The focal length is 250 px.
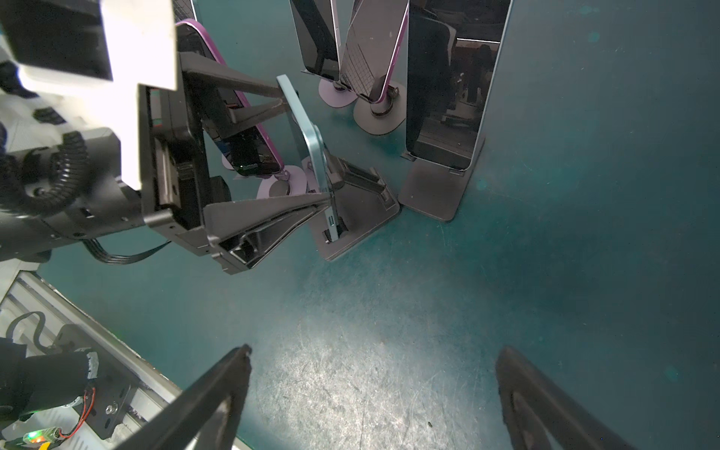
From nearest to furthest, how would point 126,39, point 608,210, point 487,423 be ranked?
point 126,39 < point 487,423 < point 608,210

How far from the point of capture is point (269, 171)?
0.30 m

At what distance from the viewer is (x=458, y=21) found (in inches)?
6.91

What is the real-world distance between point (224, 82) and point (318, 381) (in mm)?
281

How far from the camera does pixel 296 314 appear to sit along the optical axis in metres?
0.31

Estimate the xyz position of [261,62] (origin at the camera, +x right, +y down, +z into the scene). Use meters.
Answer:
(-0.213, -0.277, 0.482)

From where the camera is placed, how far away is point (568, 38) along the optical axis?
0.32 m

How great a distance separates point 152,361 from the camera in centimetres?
34.6

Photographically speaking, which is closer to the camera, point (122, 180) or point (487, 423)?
point (122, 180)

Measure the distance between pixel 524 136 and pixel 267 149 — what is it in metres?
0.29

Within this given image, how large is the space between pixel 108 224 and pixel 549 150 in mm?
387

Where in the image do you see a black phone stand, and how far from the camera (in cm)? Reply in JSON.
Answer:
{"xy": [362, 218], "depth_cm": 31.4}

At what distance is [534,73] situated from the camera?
0.31 m

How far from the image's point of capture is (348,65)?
301 mm

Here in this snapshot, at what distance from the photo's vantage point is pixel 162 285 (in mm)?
382

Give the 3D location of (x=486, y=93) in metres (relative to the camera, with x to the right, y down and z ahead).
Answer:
(0.087, -0.089, 0.194)

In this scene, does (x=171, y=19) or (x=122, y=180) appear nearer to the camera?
(x=171, y=19)
